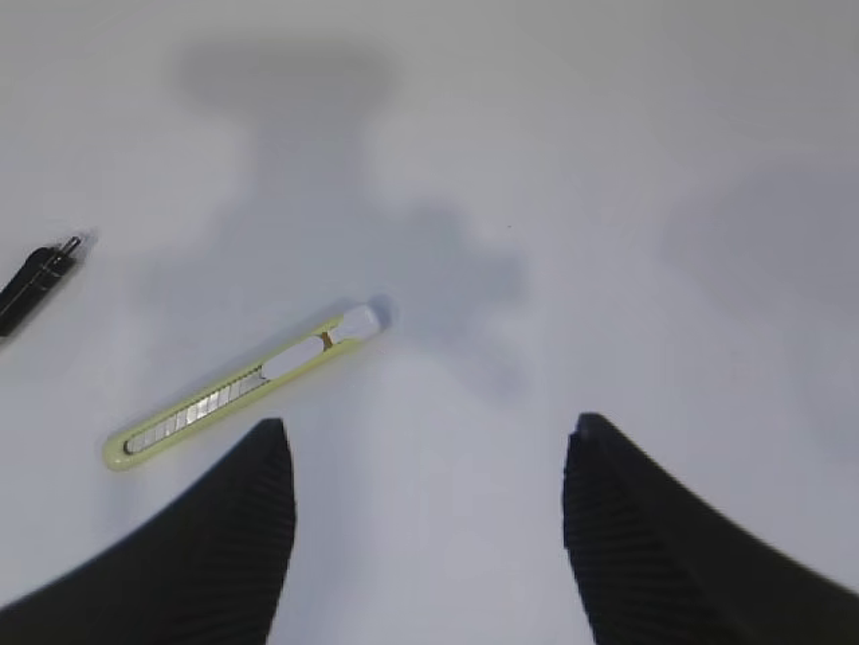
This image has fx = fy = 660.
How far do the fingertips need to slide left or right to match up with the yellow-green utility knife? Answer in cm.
8.4 centimetres to the left.
